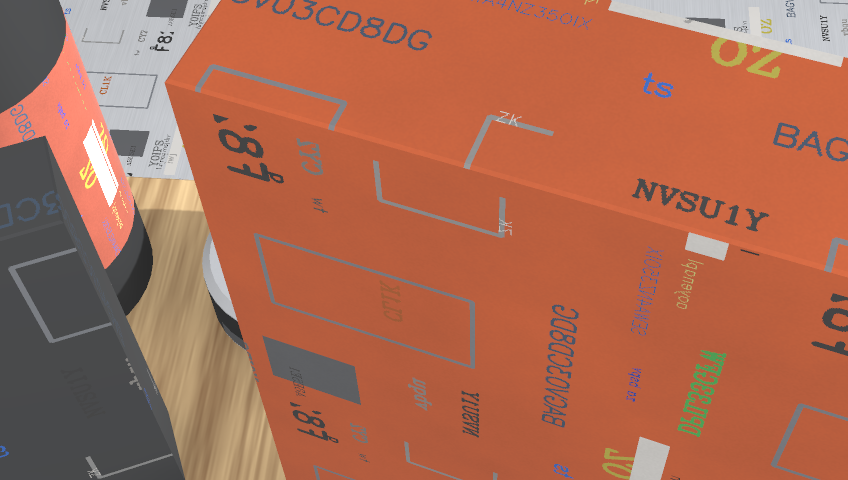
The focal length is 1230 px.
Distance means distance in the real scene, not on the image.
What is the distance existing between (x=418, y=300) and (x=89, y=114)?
236 millimetres

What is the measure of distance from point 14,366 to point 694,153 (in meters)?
0.261

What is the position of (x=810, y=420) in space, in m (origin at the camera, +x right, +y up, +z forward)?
(0.092, -0.043, 0.292)

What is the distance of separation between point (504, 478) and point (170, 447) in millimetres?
177

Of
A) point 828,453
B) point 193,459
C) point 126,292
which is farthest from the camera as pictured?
point 126,292

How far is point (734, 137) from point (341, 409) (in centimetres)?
17.3

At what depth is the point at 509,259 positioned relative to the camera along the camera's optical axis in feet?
0.938

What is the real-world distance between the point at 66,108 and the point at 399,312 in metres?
0.213

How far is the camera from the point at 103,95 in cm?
161.6

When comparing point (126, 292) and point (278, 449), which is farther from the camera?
point (126, 292)

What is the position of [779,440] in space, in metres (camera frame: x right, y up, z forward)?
(0.088, -0.050, 0.304)

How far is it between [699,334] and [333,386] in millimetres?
135

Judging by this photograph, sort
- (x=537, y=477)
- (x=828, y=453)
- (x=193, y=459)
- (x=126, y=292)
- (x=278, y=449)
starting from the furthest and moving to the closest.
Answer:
(x=126, y=292)
(x=193, y=459)
(x=278, y=449)
(x=537, y=477)
(x=828, y=453)

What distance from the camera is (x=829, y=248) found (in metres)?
0.248

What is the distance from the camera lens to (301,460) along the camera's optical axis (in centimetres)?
43.9

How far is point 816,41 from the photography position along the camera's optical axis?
1.626m

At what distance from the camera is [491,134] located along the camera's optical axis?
269mm

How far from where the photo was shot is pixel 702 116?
269mm

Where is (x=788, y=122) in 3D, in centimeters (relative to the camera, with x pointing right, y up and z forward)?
(7.9, 2.6, 26.8)

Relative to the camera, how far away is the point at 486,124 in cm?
27.0

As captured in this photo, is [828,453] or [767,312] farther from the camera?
[828,453]

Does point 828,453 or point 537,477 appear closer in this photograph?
point 828,453

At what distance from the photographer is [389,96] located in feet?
0.906
